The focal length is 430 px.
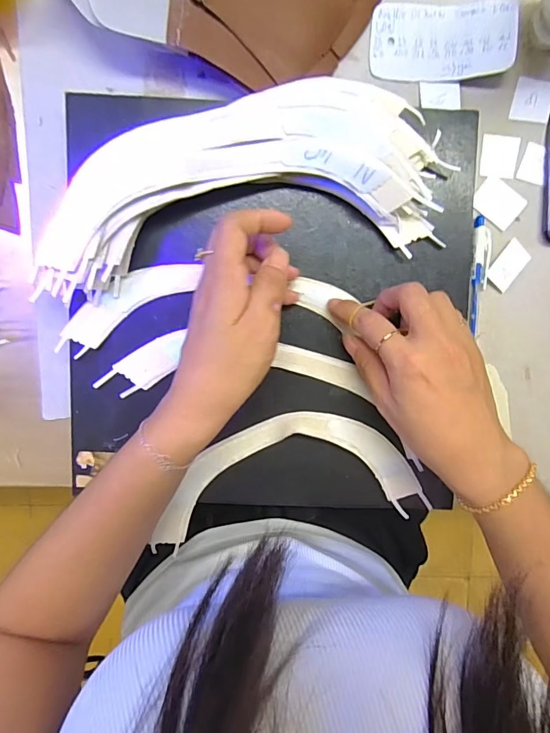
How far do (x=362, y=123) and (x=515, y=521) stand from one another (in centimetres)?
27.9

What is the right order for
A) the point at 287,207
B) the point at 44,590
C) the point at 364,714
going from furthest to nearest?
the point at 287,207 → the point at 44,590 → the point at 364,714

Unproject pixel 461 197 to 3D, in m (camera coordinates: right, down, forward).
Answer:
(0.138, -0.125, 0.314)

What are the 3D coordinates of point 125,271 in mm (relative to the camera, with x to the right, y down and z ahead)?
(-111, -70, 316)

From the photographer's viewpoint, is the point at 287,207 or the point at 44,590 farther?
the point at 287,207

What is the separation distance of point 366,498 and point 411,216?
0.721ft

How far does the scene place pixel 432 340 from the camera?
270 millimetres

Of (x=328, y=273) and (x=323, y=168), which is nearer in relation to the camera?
(x=323, y=168)

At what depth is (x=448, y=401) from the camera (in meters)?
0.264

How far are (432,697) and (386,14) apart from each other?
0.429m

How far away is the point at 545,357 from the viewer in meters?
0.353

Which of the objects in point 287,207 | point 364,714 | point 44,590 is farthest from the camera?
point 287,207

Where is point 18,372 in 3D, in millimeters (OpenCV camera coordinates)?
(-213, 5, 352)

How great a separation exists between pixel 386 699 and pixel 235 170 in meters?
0.308

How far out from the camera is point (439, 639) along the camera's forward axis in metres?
0.207

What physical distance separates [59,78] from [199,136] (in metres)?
0.135

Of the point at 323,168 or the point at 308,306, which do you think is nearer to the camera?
the point at 323,168

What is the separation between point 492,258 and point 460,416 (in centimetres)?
14.8

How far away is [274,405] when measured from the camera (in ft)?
1.099

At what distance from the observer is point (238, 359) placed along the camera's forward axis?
0.235 m

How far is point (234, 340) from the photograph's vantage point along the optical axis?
23.4cm

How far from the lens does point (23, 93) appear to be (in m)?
0.325

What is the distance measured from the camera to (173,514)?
1.122ft
